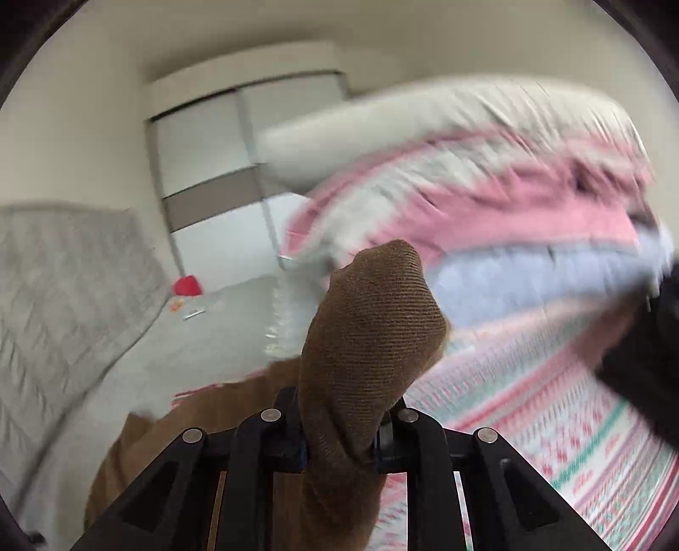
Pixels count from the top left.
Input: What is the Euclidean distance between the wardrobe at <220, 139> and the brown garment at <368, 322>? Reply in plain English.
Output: Just about 2.147 m.
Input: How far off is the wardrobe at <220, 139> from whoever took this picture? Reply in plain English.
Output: 1.569 m or so.
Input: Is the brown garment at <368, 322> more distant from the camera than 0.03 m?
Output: yep
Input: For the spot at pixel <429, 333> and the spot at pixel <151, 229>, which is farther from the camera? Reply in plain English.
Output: The spot at pixel <151, 229> is deeper.
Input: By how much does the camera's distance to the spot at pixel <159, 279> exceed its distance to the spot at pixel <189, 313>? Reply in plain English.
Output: Roughly 0.172 m farther from the camera.
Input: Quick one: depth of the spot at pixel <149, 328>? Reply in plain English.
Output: Close to 0.898 m.
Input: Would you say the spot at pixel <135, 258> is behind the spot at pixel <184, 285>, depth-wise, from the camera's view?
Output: nope
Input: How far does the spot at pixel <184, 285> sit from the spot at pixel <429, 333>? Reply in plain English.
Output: Approximately 1.862 m.
